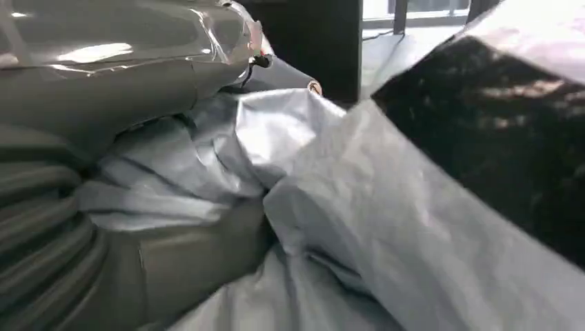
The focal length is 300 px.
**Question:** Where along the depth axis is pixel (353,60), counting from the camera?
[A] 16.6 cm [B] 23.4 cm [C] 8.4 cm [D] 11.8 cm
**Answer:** [B]

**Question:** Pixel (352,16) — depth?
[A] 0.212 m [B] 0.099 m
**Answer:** [A]

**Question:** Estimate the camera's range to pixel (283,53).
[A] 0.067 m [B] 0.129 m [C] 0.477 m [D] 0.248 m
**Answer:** [D]

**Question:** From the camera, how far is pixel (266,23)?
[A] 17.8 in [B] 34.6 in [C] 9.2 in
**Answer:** [C]

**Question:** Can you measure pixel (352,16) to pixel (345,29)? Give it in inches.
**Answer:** 0.4 in.

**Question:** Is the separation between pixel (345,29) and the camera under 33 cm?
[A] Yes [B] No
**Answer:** [A]

